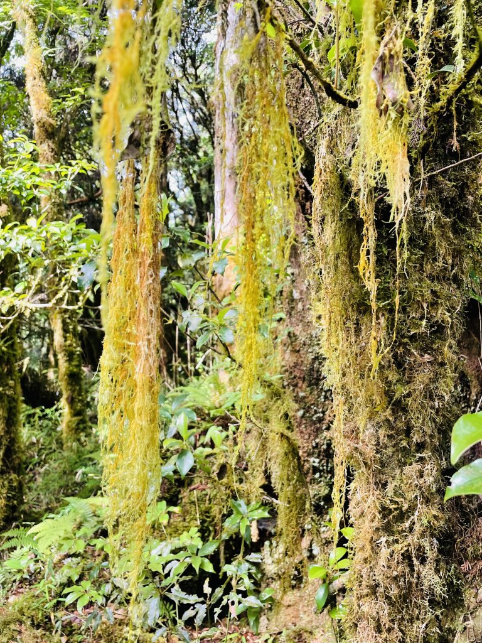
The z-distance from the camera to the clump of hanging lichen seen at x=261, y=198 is 1145 millimetres.
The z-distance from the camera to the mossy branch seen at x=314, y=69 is 1139 millimetres.
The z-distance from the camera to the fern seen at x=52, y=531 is 2232 millimetres.
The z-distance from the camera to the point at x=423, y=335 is 1384 millimetres.
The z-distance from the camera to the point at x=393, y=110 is 1099 millimetres.
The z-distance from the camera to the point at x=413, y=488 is 1348 millimetres.
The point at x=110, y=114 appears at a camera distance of 792 millimetres.
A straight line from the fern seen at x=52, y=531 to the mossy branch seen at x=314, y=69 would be 1879 millimetres long.
